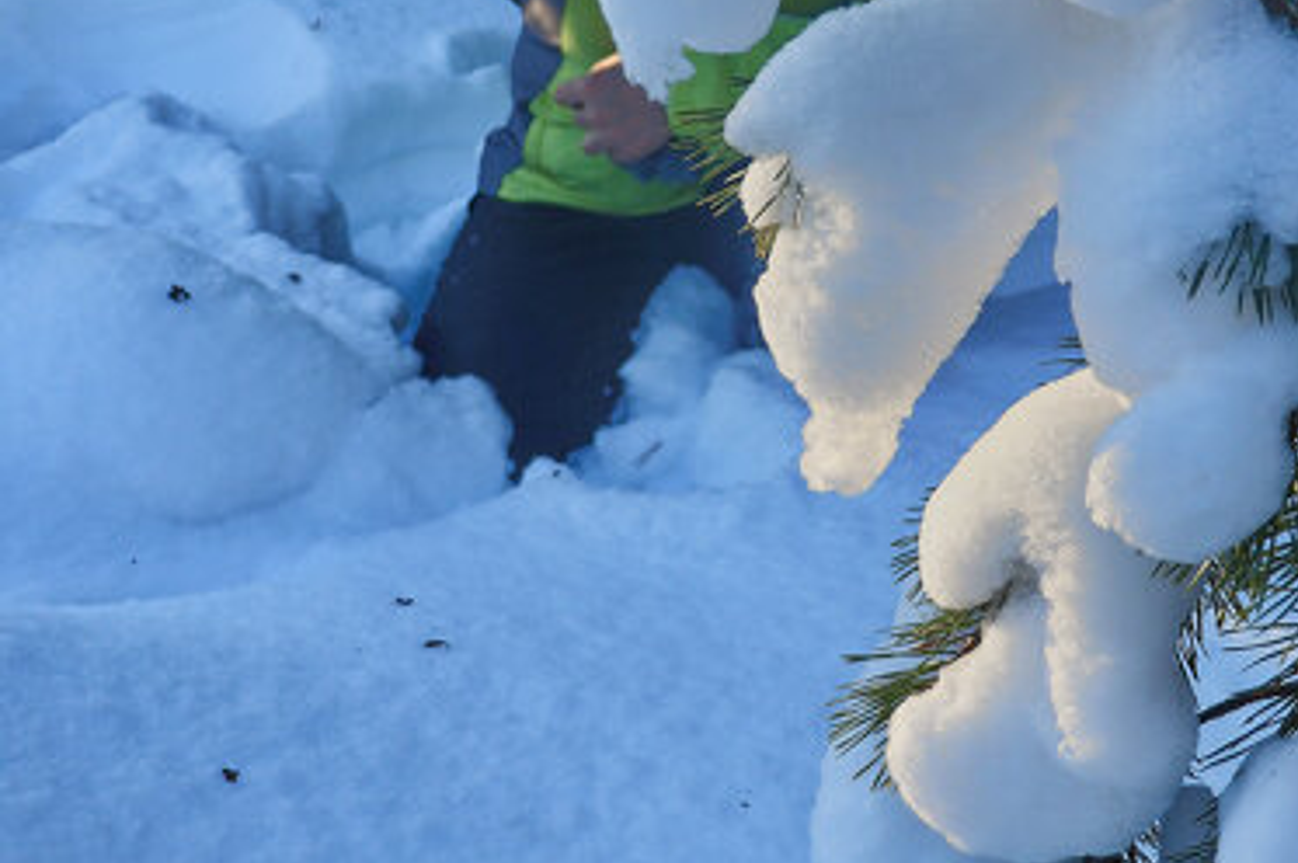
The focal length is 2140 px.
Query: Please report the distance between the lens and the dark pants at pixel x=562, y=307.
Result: 2.576 metres
